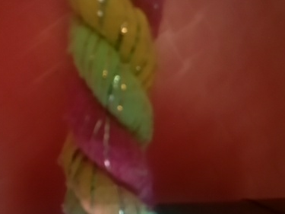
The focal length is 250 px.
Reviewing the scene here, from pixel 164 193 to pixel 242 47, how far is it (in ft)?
0.174

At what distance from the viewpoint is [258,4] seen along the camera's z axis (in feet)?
0.270

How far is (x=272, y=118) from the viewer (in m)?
0.087

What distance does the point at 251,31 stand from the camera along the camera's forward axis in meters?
0.083

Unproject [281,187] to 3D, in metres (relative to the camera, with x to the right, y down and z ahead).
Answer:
(0.050, 0.028, 0.089)

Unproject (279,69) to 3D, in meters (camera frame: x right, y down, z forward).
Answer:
(0.044, -0.012, 0.086)

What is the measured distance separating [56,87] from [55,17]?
0.021 m

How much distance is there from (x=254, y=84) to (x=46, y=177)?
0.074 metres

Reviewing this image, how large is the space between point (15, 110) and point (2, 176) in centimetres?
2.3

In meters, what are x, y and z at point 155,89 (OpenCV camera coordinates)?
(0.004, -0.005, 0.081)

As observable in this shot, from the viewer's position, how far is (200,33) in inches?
3.19

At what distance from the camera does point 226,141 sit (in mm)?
85

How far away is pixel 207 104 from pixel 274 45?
2.8 cm

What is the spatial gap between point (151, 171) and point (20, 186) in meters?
0.044

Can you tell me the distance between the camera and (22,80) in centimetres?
7.6

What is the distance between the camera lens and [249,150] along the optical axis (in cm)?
8.7

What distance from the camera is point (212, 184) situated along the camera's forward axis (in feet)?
0.282

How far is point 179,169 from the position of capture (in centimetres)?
8.4
